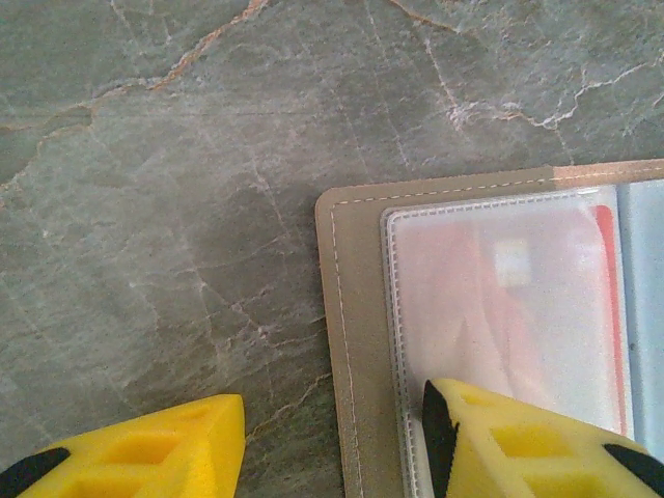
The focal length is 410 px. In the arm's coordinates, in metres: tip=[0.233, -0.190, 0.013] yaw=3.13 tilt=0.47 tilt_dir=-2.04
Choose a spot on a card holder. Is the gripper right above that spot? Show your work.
Card holder: pixel (358, 312)
Going straight down, the gripper lands at: (328, 394)
Gap right in the picture ≈ 0.007 m
Gap up in the picture ≈ 0.020 m
Picture right, in the arm's axes = (cos(yaw), sin(yaw)) = (cos(3.13), sin(3.13)) = (-1.000, 0.012)
Picture up, in the arm's axes = (-sin(yaw), cos(yaw)) = (-0.012, -1.000)
Move = gap right × picture right + gap up × picture up = 0.007 × (-1.000, 0.012) + 0.020 × (-0.012, -1.000) = (-0.007, -0.020) m
Goal = tip + move = (0.233, -0.190) + (-0.007, -0.020) = (0.226, -0.210) m
Distance to move = √((-0.007)² + (-0.020)²) = 0.021 m
Lined up (within 0.02 m)? 0.021 ≥ 0.02, so no
